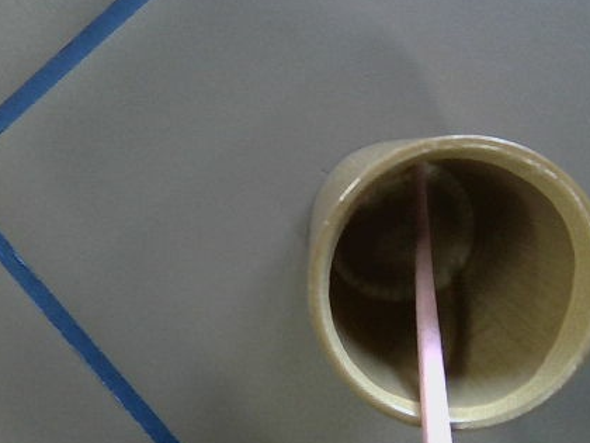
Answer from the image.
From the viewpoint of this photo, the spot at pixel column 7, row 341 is 319 mm away.
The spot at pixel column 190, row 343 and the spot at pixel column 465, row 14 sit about 202 mm from each other.
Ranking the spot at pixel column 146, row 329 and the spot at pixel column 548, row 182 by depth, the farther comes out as the spot at pixel column 146, row 329.
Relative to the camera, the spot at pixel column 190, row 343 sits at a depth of 317 mm.
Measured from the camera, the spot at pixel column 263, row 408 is 319 mm away.
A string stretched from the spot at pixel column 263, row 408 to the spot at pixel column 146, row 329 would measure 69 mm.
